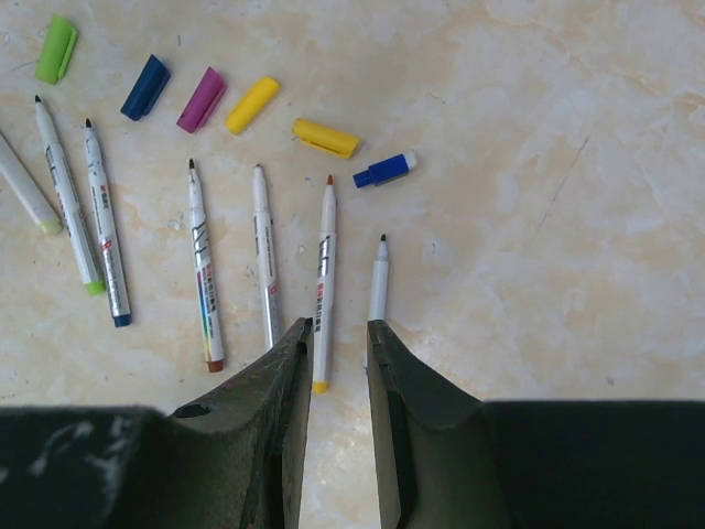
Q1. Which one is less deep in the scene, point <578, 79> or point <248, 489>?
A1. point <248, 489>

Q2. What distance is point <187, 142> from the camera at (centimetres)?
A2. 27.8 centimetres

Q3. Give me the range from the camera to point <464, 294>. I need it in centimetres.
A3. 27.2 centimetres

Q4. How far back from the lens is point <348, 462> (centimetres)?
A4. 27.5 centimetres

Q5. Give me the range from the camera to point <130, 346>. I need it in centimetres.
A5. 28.0 centimetres

